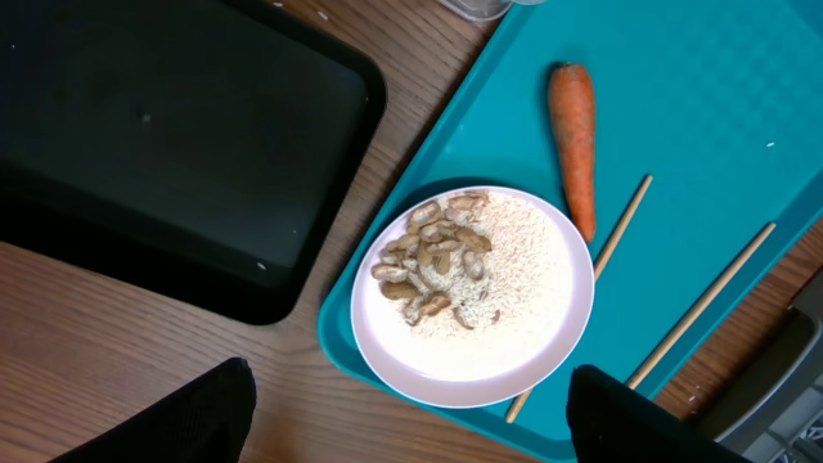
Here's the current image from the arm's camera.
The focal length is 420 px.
- How far in front of the tool tip does the black tray located at (169, 143) sit along the tool axis, ignoring sideways offset?
A. 196 millimetres
B. 289 millimetres
- A
- Does the TCP fall short of the teal tray located at (720, 103) after 600 millimetres along its heading?
A. No
B. Yes
- A
- Lining up with the black tray located at (169, 143) — what's the left/right and up/down move for the gripper?
A. left: 158 millimetres and up: 6 millimetres
B. right: 158 millimetres and up: 6 millimetres
- A
- Determine the lateral and vertical displacement of the end effector required to align it with the teal tray located at (720, 103) in the end effector's frame.
A. right: 227 millimetres and up: 23 millimetres
B. right: 227 millimetres and down: 23 millimetres
C. left: 227 millimetres and up: 23 millimetres
D. left: 227 millimetres and down: 23 millimetres
- A
